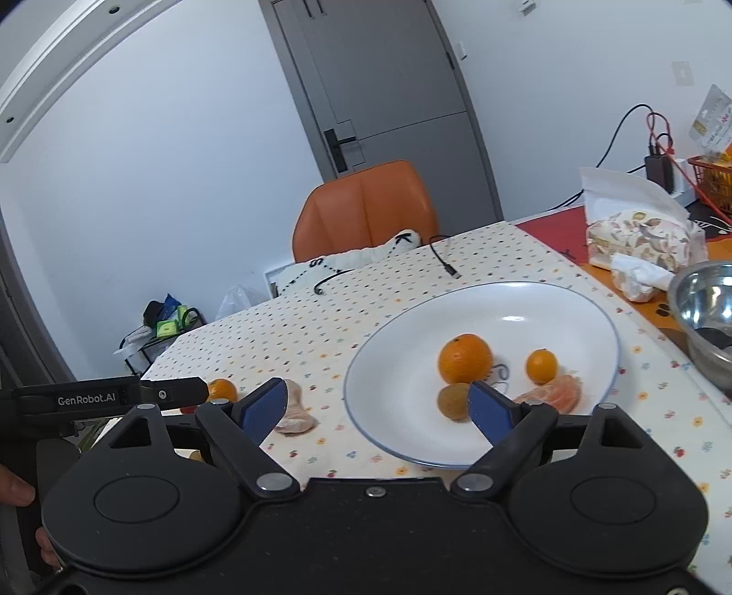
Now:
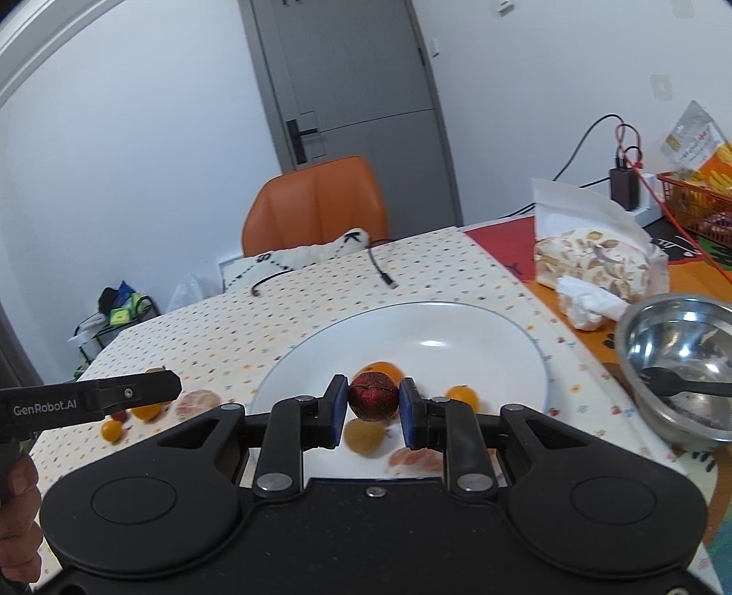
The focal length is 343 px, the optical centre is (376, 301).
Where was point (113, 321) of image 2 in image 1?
[160, 334]
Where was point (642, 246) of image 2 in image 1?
[682, 222]
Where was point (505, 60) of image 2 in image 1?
[533, 58]
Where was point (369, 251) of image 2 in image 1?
[427, 247]
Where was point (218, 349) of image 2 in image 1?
[290, 343]
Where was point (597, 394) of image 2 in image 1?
[656, 352]
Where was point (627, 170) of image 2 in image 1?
[661, 157]
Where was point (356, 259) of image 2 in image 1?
[415, 255]
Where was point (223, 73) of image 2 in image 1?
[256, 87]
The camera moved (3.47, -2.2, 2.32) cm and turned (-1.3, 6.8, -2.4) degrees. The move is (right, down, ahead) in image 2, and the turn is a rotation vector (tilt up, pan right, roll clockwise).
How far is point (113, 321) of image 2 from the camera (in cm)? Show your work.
In image 1: (160, 334)
Lens distortion: too large to triangulate
Depth: about 151.9 cm
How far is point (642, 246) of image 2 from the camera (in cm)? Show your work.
In image 1: (682, 222)
Lens distortion: too large to triangulate
Depth: about 24.1 cm
